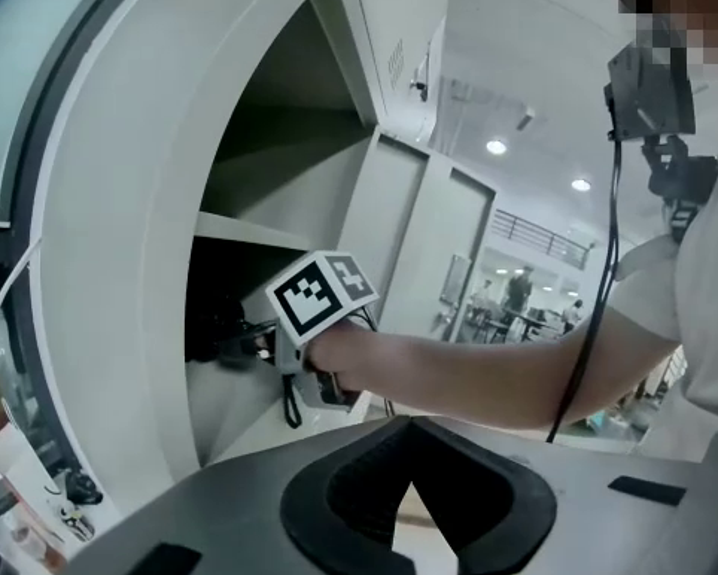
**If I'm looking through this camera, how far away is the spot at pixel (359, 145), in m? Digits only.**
0.343

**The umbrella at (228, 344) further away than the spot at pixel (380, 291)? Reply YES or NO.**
NO

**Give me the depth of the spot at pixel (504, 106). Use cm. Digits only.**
308.2

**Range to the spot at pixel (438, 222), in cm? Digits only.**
36.8

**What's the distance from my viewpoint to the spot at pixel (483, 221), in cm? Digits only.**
38.2

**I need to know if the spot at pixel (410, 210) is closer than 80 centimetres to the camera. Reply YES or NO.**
YES

